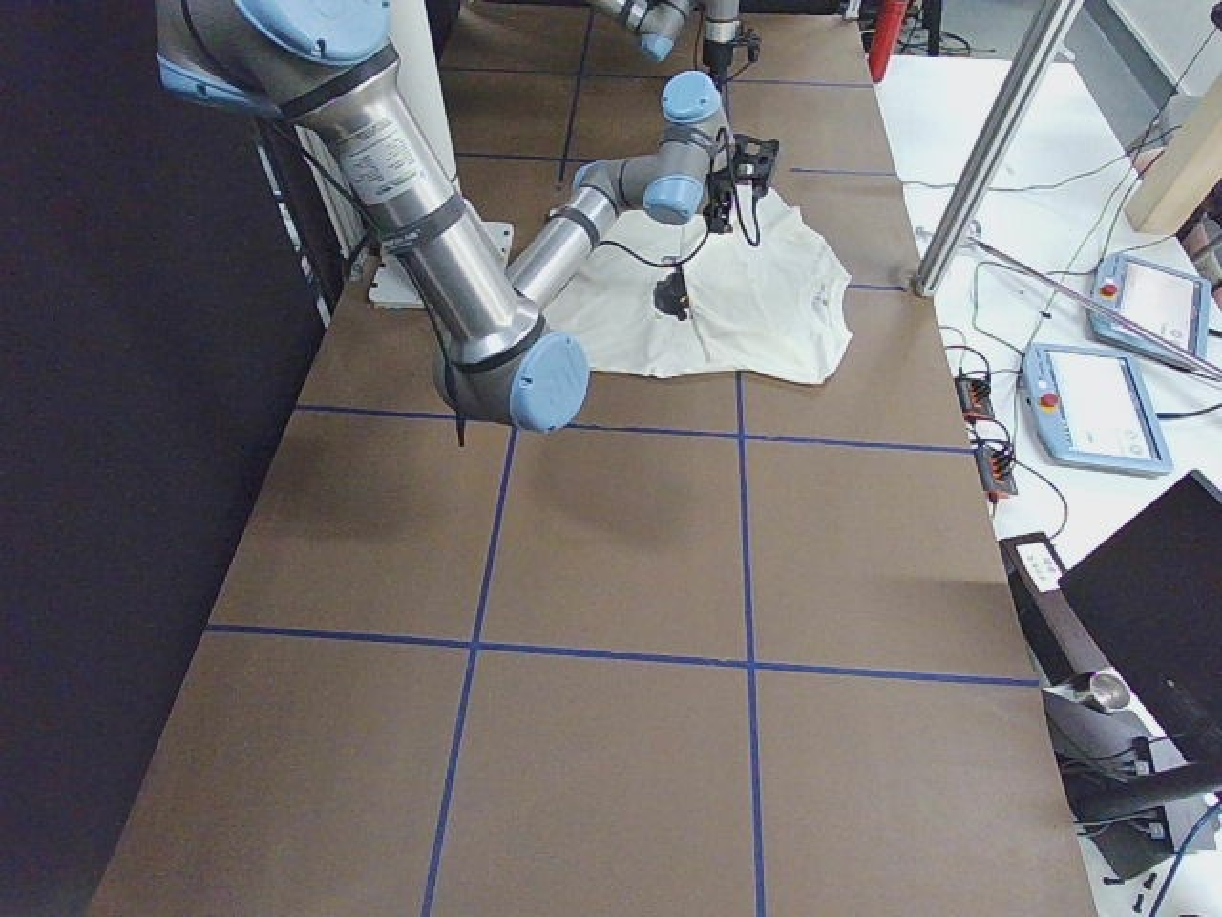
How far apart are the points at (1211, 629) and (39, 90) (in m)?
1.39
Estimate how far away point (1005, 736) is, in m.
0.95
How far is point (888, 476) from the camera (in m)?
1.19
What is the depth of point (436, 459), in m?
1.21
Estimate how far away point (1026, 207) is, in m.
1.78
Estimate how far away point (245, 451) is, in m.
1.19
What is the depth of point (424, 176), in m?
0.66
